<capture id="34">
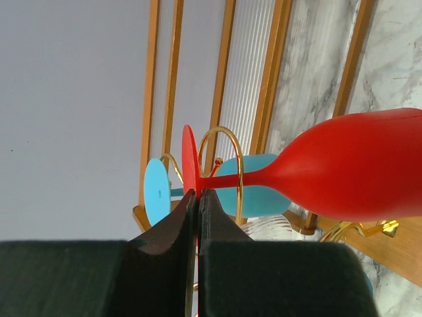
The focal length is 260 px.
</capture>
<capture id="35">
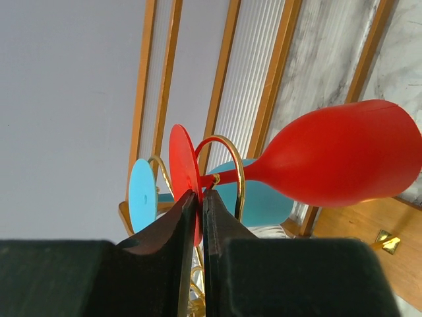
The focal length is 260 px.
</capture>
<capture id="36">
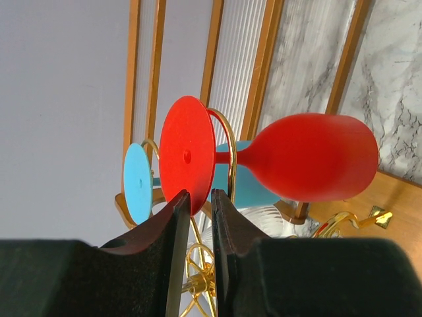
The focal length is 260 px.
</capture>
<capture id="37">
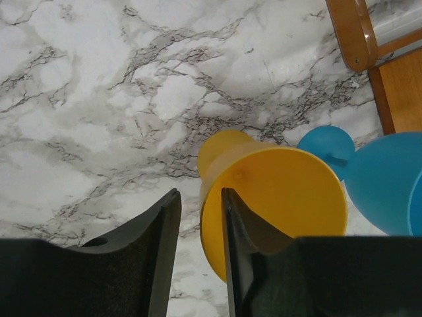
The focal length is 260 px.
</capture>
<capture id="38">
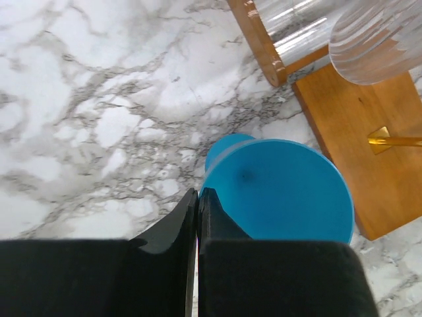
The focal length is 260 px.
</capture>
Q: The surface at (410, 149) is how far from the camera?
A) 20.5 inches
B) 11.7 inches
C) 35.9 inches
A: B
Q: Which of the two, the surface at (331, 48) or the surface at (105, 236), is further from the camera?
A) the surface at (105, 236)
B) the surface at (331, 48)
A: A
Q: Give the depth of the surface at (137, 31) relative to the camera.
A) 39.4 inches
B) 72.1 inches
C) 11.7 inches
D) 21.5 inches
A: C
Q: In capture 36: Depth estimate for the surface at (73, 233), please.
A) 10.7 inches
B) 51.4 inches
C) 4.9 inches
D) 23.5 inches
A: D
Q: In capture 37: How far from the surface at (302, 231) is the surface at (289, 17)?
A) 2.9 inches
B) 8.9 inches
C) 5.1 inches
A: B
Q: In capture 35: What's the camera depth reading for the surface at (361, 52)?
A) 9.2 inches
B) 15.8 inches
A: B
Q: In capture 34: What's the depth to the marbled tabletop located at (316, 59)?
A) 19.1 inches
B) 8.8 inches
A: A
